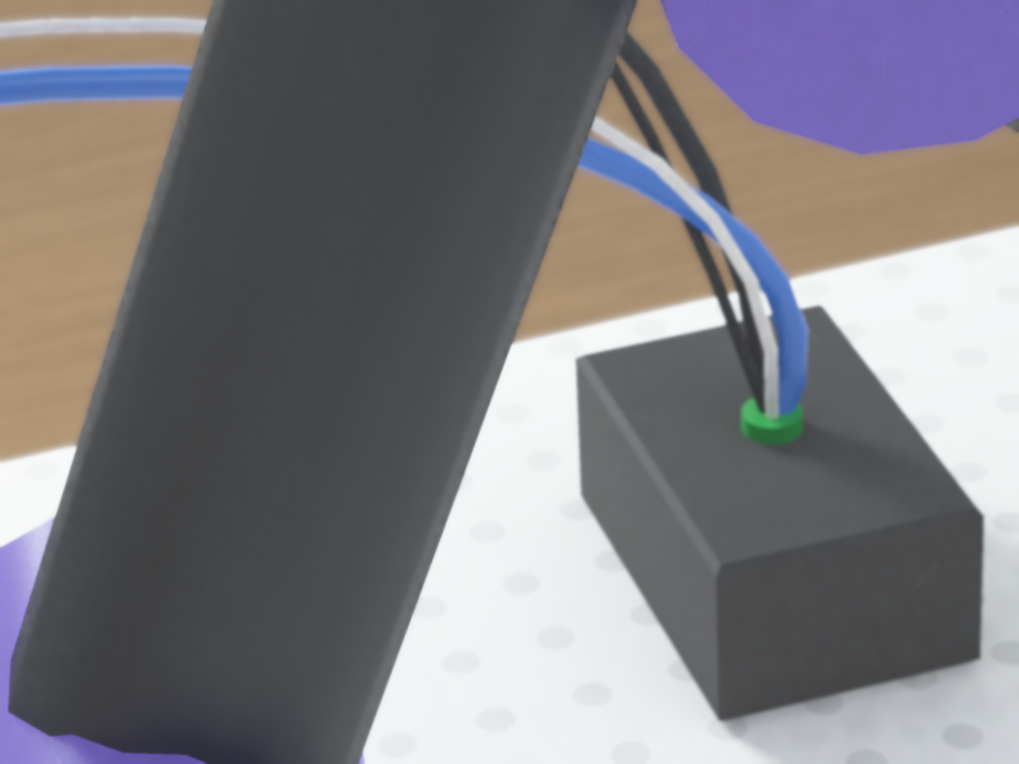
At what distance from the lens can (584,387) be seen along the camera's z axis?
1012 mm

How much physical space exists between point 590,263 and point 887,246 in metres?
0.183

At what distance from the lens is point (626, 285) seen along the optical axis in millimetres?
2349

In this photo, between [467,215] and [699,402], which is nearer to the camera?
[467,215]

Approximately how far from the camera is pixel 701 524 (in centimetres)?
94.5

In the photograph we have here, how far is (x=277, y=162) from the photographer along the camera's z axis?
2.040 feet

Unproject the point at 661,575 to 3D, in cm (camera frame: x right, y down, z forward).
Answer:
(3.8, 4.9, 97.7)

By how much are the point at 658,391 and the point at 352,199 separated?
0.383 meters

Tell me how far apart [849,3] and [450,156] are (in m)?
0.068

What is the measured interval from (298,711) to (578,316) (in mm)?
1652

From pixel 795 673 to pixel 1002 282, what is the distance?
0.213 m

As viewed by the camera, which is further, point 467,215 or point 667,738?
point 667,738

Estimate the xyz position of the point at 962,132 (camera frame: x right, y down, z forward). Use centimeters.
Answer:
(7.4, -4.1, 62.8)

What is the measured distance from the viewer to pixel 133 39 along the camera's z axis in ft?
8.694

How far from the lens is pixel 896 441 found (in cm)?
97.2

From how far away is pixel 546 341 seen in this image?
1.109m

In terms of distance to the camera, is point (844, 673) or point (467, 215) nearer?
point (467, 215)

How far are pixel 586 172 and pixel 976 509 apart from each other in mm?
1531

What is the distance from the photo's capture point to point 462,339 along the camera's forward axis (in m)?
0.641

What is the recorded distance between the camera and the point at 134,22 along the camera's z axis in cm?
81.9

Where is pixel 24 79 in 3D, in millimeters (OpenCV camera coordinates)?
(-109, -68, 866)
